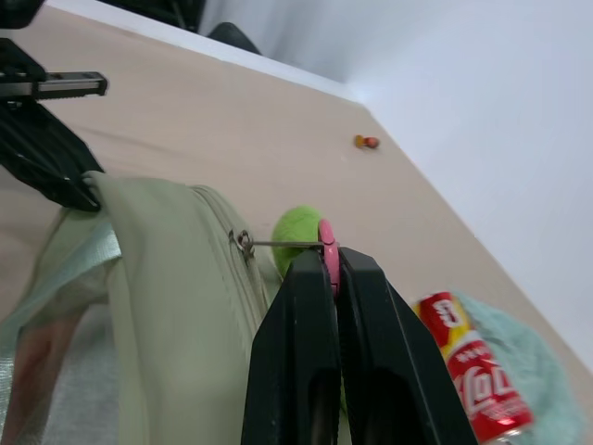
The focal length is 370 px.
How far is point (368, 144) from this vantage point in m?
0.732

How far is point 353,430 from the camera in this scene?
6.7 cm

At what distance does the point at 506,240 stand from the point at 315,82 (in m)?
0.562

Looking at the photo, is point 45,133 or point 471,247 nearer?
point 45,133

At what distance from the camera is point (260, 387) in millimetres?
60

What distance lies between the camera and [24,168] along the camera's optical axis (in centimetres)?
18.3

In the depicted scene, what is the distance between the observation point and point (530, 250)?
1.901 ft

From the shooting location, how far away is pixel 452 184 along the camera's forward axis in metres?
0.702

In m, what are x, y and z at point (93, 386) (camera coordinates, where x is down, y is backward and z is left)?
(0.091, -0.200, 0.110)

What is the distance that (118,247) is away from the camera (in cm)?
15.6

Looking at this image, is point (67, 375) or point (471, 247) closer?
point (67, 375)

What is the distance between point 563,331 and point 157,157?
24.12 inches

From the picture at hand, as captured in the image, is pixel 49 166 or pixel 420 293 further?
pixel 420 293

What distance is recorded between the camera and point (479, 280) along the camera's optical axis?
0.560 meters

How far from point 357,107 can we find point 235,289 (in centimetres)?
84.5

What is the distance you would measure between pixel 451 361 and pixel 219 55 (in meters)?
0.694

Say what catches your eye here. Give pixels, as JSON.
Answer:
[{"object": "green plush keychain", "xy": [299, 233]}]

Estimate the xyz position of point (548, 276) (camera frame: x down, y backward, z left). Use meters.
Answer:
(0.085, -0.555, -0.389)
